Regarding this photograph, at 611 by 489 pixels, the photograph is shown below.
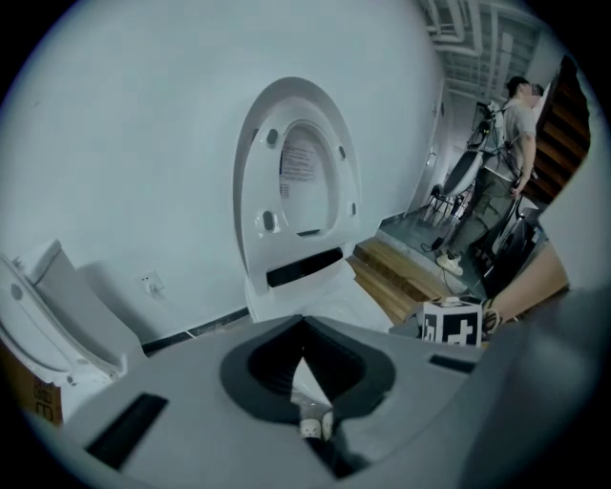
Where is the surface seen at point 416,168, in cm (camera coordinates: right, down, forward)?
(130.2, -88.1, 131.9)

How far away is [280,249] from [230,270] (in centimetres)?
32.2

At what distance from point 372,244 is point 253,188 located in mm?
1240

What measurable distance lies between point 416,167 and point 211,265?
6.771 ft

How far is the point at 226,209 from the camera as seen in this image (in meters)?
0.40

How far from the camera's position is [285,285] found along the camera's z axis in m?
0.38

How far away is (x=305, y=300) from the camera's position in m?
0.42

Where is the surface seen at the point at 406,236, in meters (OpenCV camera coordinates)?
(1.074, -0.082, 1.346)

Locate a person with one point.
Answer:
(501, 163)

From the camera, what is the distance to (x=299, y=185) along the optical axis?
396mm

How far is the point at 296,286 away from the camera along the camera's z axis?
1.324ft

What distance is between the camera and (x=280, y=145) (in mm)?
273

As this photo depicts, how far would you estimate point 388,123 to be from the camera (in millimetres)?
633

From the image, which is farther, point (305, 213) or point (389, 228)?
point (389, 228)

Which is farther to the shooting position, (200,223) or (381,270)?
(381,270)

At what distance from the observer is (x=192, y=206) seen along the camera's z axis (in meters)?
0.33

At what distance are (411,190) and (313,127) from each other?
1910 mm

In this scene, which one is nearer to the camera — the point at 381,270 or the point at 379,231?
the point at 381,270
